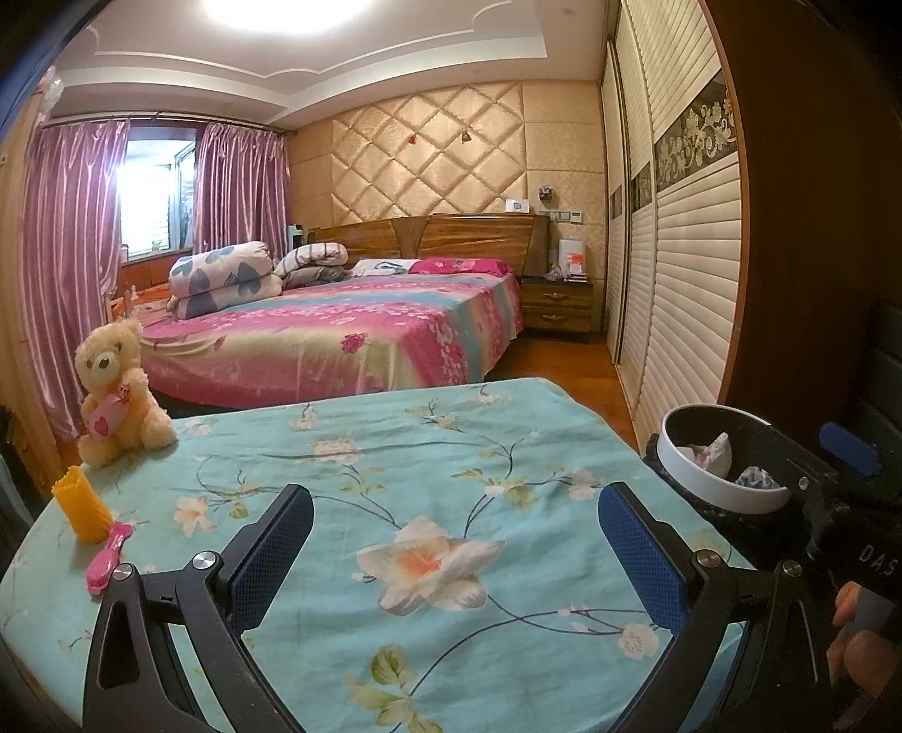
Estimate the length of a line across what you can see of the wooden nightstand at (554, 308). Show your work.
True size ≈ 32.3 cm
Opposite edges: (553, 331), (557, 281)
Apparent size = √((557 − 553)² + (331 − 281)²) = 50 px
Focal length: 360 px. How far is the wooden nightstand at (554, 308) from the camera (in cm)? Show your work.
Depth = focal length × true size ÷ apparent size = 360 × 32.3 ÷ 50 = 232.6 cm
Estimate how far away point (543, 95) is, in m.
1.88
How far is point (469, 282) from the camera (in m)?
1.60
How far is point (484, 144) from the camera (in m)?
2.15
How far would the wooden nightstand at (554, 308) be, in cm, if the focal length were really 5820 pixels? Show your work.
Depth = focal length × true size ÷ apparent size = 5820 × 32.3 ÷ 50 = 3759.7 cm
